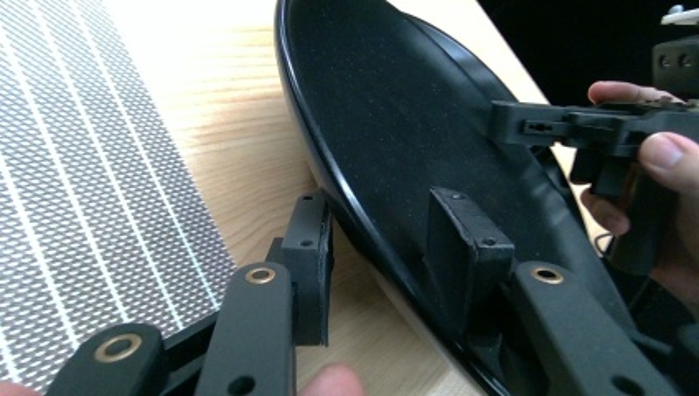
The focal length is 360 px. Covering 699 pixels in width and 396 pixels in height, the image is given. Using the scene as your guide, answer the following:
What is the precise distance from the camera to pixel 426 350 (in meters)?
0.170

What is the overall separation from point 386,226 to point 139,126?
0.334 ft

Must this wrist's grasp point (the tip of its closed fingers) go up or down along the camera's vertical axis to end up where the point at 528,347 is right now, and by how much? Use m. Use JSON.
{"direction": "down", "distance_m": 0.020}

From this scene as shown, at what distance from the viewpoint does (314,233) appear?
8.1cm

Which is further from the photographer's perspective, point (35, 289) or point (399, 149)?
point (399, 149)

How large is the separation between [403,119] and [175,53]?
0.109 m

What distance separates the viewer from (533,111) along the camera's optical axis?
0.217 m

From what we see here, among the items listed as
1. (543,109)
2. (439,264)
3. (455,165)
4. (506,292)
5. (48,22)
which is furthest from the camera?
(543,109)

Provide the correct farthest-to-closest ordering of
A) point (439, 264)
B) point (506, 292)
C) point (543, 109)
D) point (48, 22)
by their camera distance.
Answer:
point (543, 109) > point (48, 22) > point (439, 264) > point (506, 292)

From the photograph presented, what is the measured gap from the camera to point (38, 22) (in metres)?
0.132

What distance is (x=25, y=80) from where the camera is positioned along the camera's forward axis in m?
0.121

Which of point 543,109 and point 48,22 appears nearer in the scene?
point 48,22

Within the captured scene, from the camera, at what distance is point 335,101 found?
0.447 feet

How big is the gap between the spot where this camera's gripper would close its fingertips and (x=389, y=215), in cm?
0.9

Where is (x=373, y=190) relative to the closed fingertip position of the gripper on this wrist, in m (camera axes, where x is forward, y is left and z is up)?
(0.010, 0.001, 0.010)

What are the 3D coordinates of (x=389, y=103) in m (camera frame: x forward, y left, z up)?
(0.171, -0.019, 0.046)

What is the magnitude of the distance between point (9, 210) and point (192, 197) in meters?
0.051

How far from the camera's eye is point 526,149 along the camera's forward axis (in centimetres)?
24.2

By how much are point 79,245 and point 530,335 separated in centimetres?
12.4

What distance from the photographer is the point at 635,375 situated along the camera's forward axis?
47 millimetres

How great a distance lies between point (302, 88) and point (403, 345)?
12.4cm

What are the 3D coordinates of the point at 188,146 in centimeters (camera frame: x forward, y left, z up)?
(14.6, 6.6, 2.1)

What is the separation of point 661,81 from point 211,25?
0.266m

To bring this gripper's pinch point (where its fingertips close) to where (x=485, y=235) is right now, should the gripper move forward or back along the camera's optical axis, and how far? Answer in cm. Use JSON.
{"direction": "back", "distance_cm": 3.7}

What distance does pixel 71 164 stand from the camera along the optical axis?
11.7 cm

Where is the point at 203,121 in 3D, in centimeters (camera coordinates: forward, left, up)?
(15.5, 6.4, 3.4)

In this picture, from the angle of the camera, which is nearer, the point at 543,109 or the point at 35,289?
the point at 35,289
